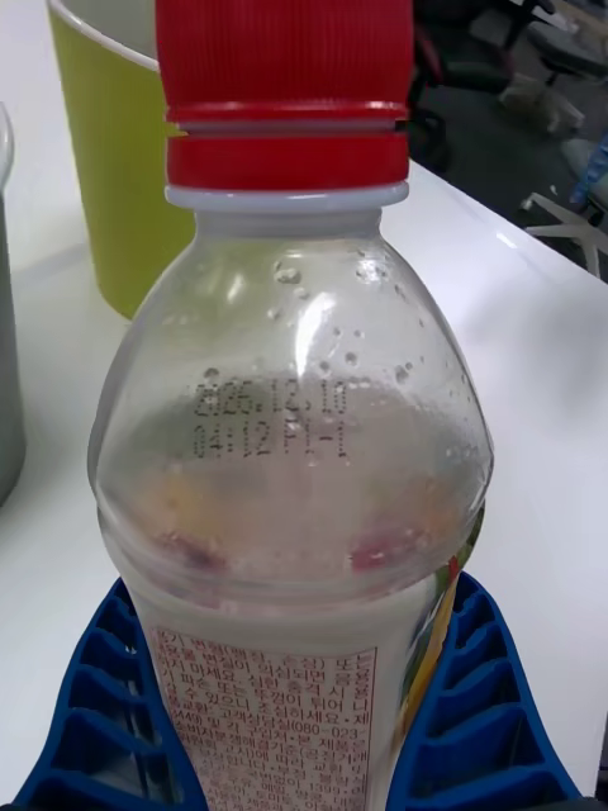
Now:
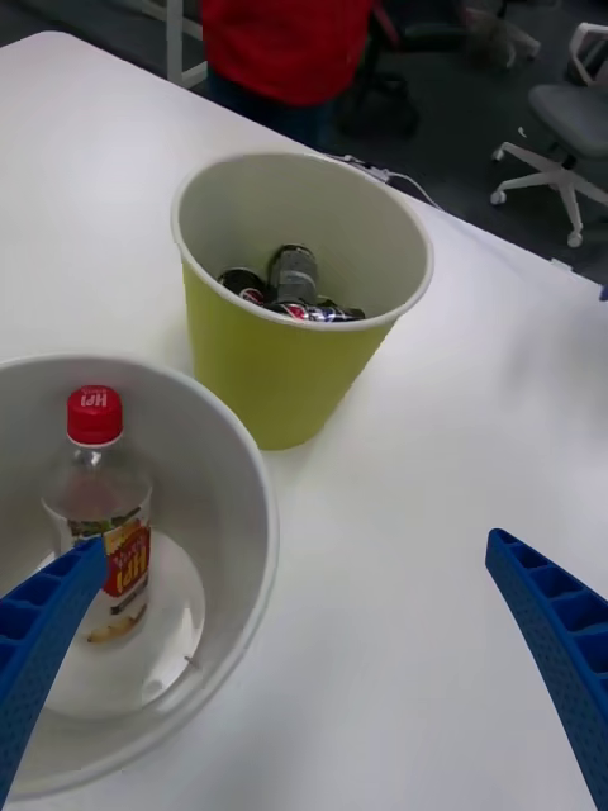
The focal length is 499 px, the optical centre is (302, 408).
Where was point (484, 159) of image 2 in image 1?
[512, 205]
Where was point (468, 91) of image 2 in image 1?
[506, 144]
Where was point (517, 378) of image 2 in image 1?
[481, 332]
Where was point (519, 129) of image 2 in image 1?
[551, 187]
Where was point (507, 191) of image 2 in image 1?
hidden
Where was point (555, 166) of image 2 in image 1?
[581, 221]
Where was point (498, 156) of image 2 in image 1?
[526, 206]
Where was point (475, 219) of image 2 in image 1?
hidden
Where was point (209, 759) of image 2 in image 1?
out of view
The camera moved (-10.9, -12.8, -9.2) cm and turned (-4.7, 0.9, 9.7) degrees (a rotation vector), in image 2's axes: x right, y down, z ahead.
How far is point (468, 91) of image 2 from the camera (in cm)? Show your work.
Match in image 1: (506, 144)
Lens distortion: small
Without the rotation = (506, 144) rotated by (4.7, -0.9, -9.7) degrees = (454, 59)
Disparity in y = 59 - 91 = -32 px
Pixels from centre = 59 - 408 = -349 px
Depth = (focal length · move down - pixels from centre · move ahead) / disparity = (499 · (-12.8) - (-349) · (-9.2)) / (-32) = (-6387.2 - 3210.8) / (-32) = -9598 / (-32) = 299.9 cm
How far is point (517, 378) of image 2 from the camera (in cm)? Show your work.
Match in image 1: (481, 332)
Lens distortion: small
Without the rotation = (481, 332) rotated by (4.7, -0.9, -9.7) degrees = (456, 261)
Disparity in y = 261 - 378 = -117 px
Pixels from centre = 261 - 408 = -147 px
Depth = (focal length · move down - pixels from centre · move ahead) / disparity = (499 · (-12.8) - (-147) · (-9.2)) / (-117) = (-6387.2 - 1352.4) / (-117) = -7739.6 / (-117) = 66.2 cm
